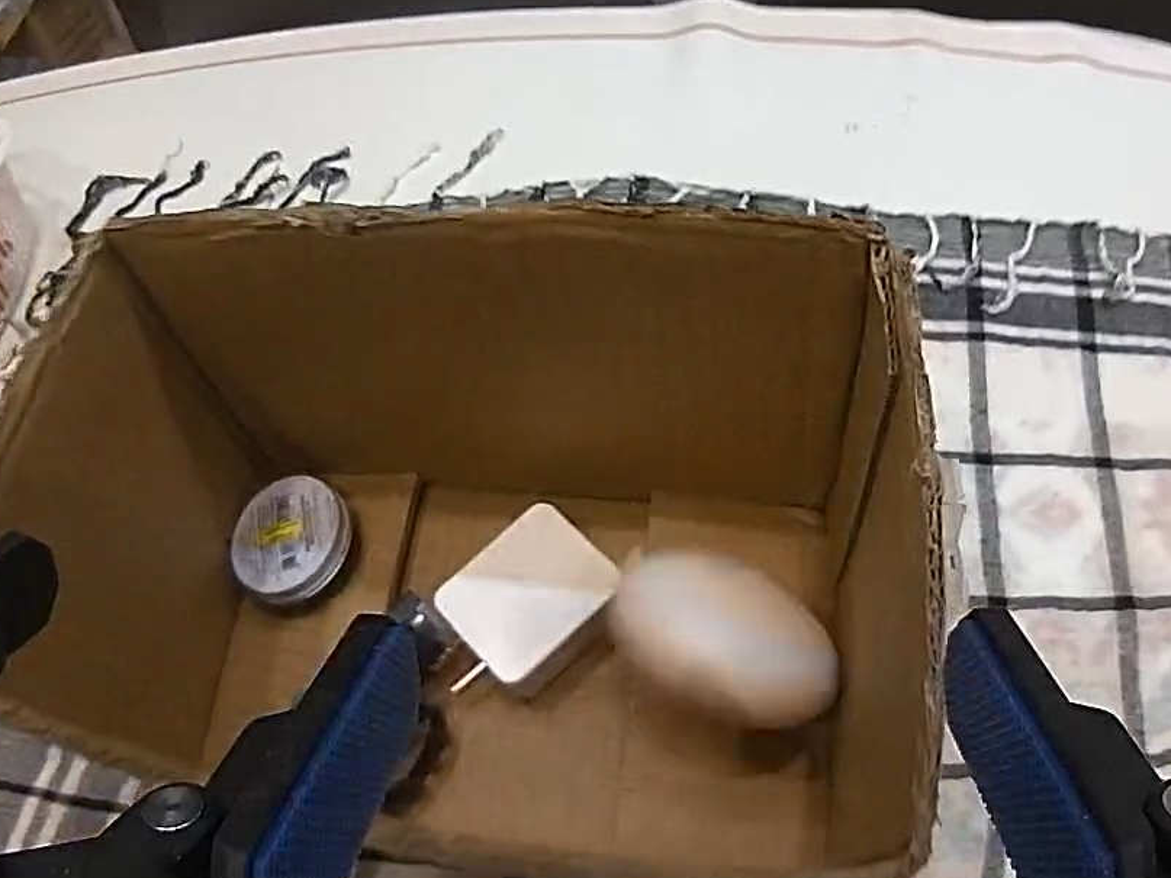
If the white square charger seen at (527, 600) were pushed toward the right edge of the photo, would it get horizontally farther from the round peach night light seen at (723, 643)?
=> no
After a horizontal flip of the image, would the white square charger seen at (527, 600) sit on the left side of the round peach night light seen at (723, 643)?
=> no
